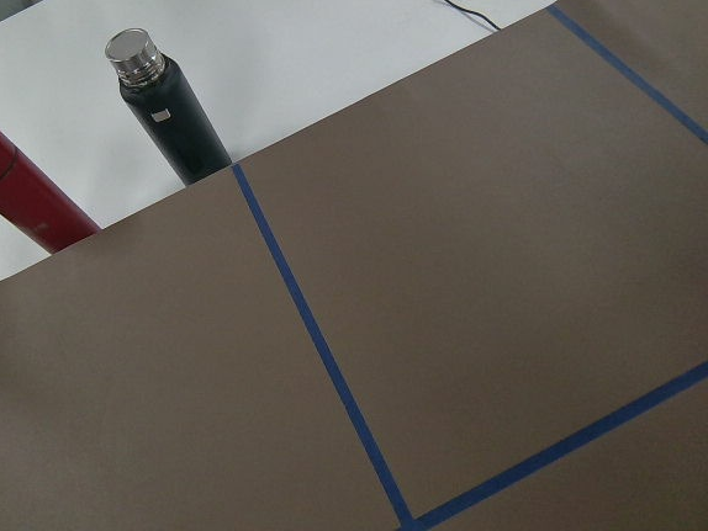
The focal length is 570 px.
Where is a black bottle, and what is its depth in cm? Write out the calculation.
Position in the image: (156, 90)
Endpoints: (139, 119), (190, 89)
Apparent span = √((190 − 139)² + (119 − 89)²) = 59 px
Actual span ≈ 6.4 cm
Distance from the camera = focal length × actual span ÷ apparent span = 570 × 6.4 ÷ 59 = 61.8 cm
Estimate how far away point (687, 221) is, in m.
0.492
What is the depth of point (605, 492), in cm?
40.6
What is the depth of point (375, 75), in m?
0.801
